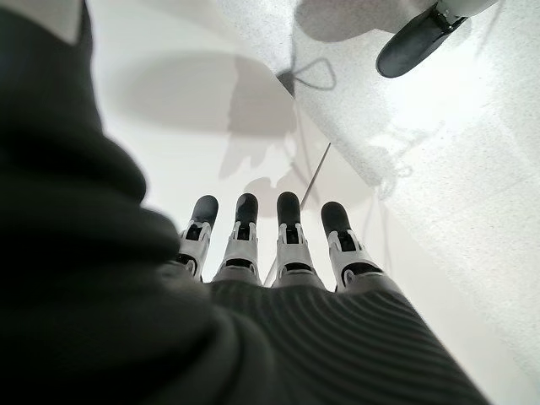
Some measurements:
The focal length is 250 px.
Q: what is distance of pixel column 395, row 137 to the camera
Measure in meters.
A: about 0.51 meters
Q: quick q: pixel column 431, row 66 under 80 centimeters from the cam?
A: yes
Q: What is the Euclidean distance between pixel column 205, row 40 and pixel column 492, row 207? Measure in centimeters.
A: about 62 centimeters
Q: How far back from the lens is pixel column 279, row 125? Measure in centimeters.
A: about 40 centimeters
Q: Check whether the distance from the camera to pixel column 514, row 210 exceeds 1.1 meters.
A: no
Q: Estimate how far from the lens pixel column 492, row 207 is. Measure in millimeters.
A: about 494 millimeters
